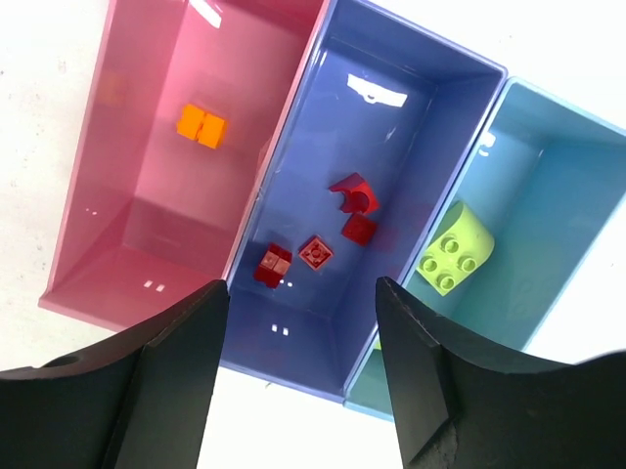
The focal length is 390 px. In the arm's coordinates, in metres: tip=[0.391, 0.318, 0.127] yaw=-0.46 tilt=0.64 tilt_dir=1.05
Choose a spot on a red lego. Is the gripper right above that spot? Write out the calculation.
Red lego: at (316, 253)
Where the gripper would land: (300, 233)
Offset right in the image ≈ 0.009 m
Offset up in the image ≈ -0.012 m
Image right, in the arm's axes = (cos(yaw), sin(yaw)) = (cos(-0.46), sin(-0.46)) = (0.896, -0.444)
Image up, in the arm's axes = (-sin(yaw), cos(yaw)) = (0.444, 0.896)
Move = offset right × image right + offset up × image up = 0.009 × (0.896, -0.444) + (-0.012) × (0.444, 0.896) = (0.003, -0.015) m
Target = tip + move = (0.391, 0.318) + (0.003, -0.015) = (0.394, 0.303) m
Distance to move = √(0.003² + (-0.015)²) = 0.015 m
Lined up (within 0.02 m)? 0.015 < 0.02, so yes
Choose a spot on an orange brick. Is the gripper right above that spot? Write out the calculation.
Orange brick: at (213, 126)
Where the gripper would land: (300, 233)
Offset right in the image ≈ -0.044 m
Offset up in the image ≈ 0.063 m
Image right, in the arm's axes = (cos(yaw), sin(yaw)) = (cos(-0.46), sin(-0.46)) = (0.896, -0.444)
Image up, in the arm's axes = (-sin(yaw), cos(yaw)) = (0.444, 0.896)
Move = offset right × image right + offset up × image up = -0.044 × (0.896, -0.444) + 0.063 × (0.444, 0.896) = (-0.011, 0.076) m
Target = tip + move = (0.391, 0.318) + (-0.011, 0.076) = (0.380, 0.394) m
Distance to move = √((-0.011)² + 0.076²) = 0.077 m
Lined up (within 0.02 m)? 0.077 ≥ 0.02, so no
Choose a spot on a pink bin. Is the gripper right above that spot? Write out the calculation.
Pink bin: at (159, 204)
Where the gripper would land: (300, 233)
Offset right in the image ≈ -0.083 m
Offset up in the image ≈ 0.020 m
Image right, in the arm's axes = (cos(yaw), sin(yaw)) = (cos(-0.46), sin(-0.46)) = (0.896, -0.444)
Image up, in the arm's axes = (-sin(yaw), cos(yaw)) = (0.444, 0.896)
Move = offset right × image right + offset up × image up = -0.083 × (0.896, -0.444) + 0.020 × (0.444, 0.896) = (-0.065, 0.055) m
Target = tip + move = (0.391, 0.318) + (-0.065, 0.055) = (0.326, 0.373) m
Distance to move = √((-0.065)² + 0.055²) = 0.085 m
Lined up (within 0.02 m)? 0.085 ≥ 0.02, so no
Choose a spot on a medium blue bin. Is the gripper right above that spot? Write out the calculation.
Medium blue bin: at (394, 102)
Where the gripper would land: (300, 233)
Offset right in the image ≈ 0.055 m
Offset up in the image ≈ 0.076 m
Image right, in the arm's axes = (cos(yaw), sin(yaw)) = (cos(-0.46), sin(-0.46)) = (0.896, -0.444)
Image up, in the arm's axes = (-sin(yaw), cos(yaw)) = (0.444, 0.896)
Move = offset right × image right + offset up × image up = 0.055 × (0.896, -0.444) + 0.076 × (0.444, 0.896) = (0.083, 0.044) m
Target = tip + move = (0.391, 0.318) + (0.083, 0.044) = (0.474, 0.362) m
Distance to move = √(0.083² + 0.044²) = 0.094 m
Lined up (within 0.02 m)? 0.094 ≥ 0.02, so no
